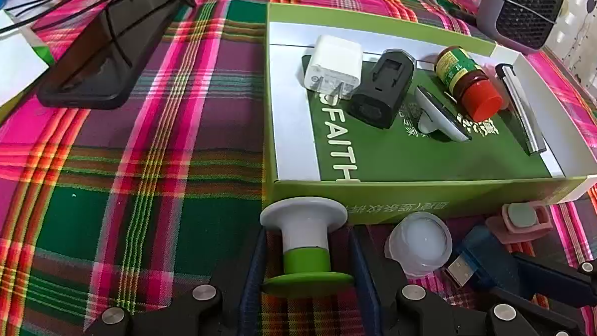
Starting at the camera, which would the arm touch after the shorter straight move, the white charger plug at (334, 66) or the spool at (304, 219)?
The spool

Because of the bright checked cloth at (79, 212), which side of the frame is the risky lane, right or left?
Left

Suppose someone insists the white charger plug at (334, 66) is not farther from the camera than the spool at (304, 219). Are they wrong or right?
Wrong

